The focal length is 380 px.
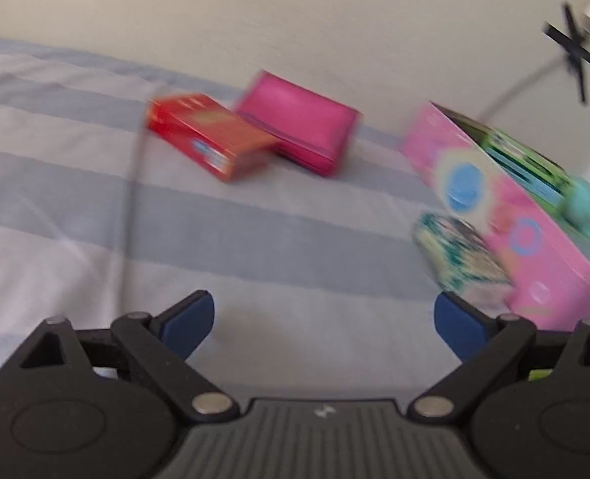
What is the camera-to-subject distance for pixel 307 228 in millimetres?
232

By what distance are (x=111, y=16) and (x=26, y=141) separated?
0.722 ft

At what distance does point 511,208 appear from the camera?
0.836 feet

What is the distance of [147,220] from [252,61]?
27.6cm

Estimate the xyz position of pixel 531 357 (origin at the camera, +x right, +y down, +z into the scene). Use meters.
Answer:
(0.059, 0.032, 0.079)

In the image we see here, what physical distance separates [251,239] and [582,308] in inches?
8.85

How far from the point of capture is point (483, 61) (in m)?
0.416

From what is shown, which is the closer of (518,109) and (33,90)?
(33,90)

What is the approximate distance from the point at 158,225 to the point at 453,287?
0.585 ft

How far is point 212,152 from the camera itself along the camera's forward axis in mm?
234

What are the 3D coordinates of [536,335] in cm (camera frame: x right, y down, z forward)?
(6.3, 2.7, 8.2)

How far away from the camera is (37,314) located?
4.82 inches

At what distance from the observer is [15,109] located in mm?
210

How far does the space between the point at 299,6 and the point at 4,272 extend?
1.215 feet

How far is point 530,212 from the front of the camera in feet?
0.775

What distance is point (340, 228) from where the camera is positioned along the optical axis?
0.802 feet

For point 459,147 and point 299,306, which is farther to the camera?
point 459,147

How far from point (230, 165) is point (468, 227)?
180 millimetres

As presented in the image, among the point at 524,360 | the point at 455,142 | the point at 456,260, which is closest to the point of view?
the point at 524,360

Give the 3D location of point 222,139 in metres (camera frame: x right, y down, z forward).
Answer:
(-0.048, -0.064, 0.235)

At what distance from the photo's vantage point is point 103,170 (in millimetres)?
203

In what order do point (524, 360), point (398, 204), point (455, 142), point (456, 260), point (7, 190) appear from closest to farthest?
point (524, 360), point (7, 190), point (456, 260), point (398, 204), point (455, 142)

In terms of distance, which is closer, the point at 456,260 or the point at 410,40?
the point at 456,260
